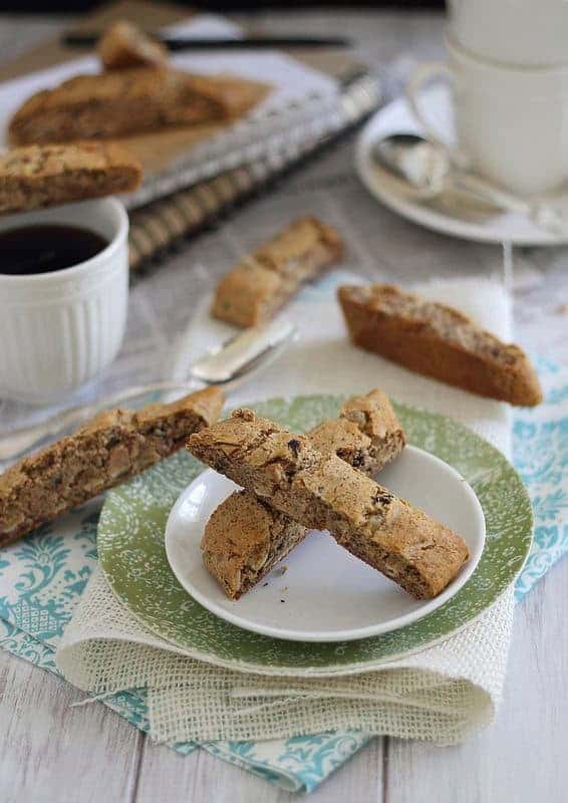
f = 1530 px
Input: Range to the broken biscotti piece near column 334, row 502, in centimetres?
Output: about 52.8 cm
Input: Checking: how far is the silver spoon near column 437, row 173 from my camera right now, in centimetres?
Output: about 83.6 cm
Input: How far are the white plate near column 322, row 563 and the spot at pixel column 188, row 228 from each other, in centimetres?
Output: about 31.4 cm
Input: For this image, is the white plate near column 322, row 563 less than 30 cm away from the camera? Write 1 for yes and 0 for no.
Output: 0
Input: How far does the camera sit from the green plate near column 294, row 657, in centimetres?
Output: about 52.2 cm
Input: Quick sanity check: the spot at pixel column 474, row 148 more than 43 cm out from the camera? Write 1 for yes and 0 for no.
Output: 1
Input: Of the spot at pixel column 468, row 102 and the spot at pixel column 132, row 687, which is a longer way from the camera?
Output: the spot at pixel column 468, row 102
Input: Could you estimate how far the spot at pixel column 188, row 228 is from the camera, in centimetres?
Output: about 82.4 cm
